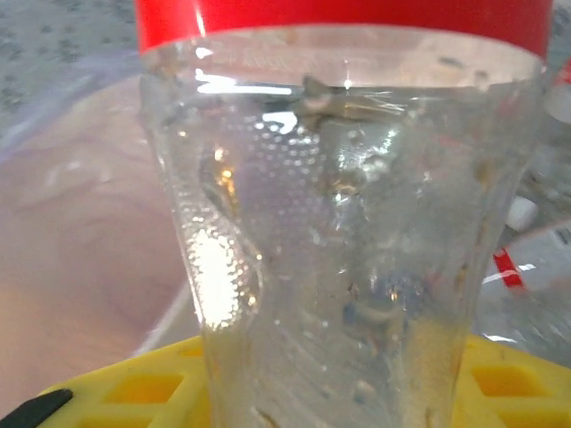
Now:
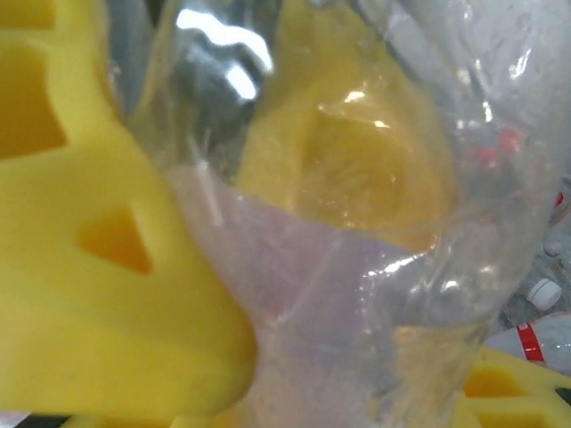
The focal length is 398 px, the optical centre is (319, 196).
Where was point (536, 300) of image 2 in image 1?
[513, 223]
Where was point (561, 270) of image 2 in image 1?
[535, 184]
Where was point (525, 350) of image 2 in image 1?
[504, 277]
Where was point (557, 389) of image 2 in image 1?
on the gripper
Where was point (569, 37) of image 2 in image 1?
out of view
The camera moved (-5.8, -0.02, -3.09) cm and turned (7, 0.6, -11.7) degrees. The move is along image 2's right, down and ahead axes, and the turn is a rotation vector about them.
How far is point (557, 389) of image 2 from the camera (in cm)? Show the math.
In image 1: it moves with the camera, so can't triangulate
Depth by eye ≈ 6.2 cm
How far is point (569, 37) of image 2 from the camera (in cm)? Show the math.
In image 1: out of view, so can't triangulate
Depth by eye ≈ 52.3 cm
